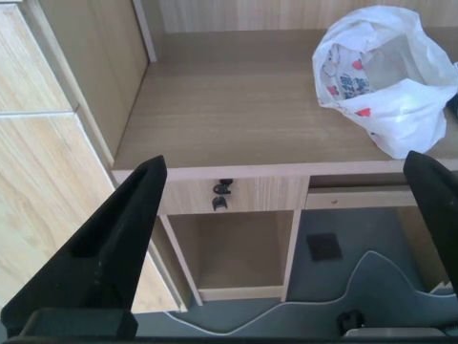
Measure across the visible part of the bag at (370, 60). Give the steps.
Real size: about 25.4 cm
Edge pixels: (328, 30), (444, 114)
Size in pixels = sqrt((444 - 328)^2 + (114 - 30)^2) = 143 px
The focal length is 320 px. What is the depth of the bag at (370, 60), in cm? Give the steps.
Depth = focal length * real size / size in pixels = 320 * 25.4 / 143 = 56.8 cm
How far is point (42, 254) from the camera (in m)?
0.627
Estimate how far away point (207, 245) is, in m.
0.971
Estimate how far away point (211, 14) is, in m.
0.718
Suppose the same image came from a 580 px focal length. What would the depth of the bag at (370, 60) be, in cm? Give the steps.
Depth = focal length * real size / size in pixels = 580 * 25.4 / 143 = 103.0 cm
